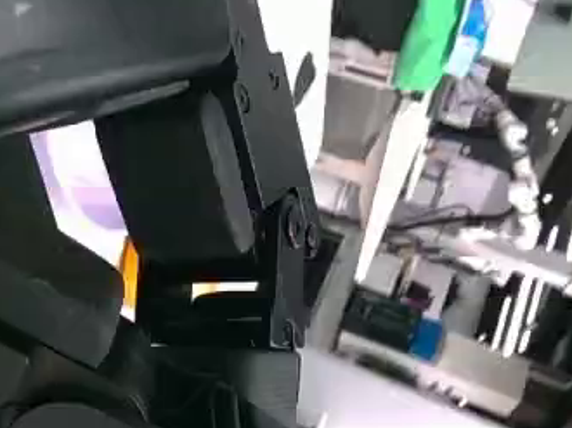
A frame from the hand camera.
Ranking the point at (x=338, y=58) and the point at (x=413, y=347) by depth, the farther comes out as the point at (x=413, y=347).
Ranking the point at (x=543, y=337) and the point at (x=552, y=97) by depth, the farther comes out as the point at (x=543, y=337).
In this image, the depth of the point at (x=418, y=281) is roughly 554 cm.
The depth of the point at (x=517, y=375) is 513 cm.
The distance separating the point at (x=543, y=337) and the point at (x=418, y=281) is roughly 102 cm.
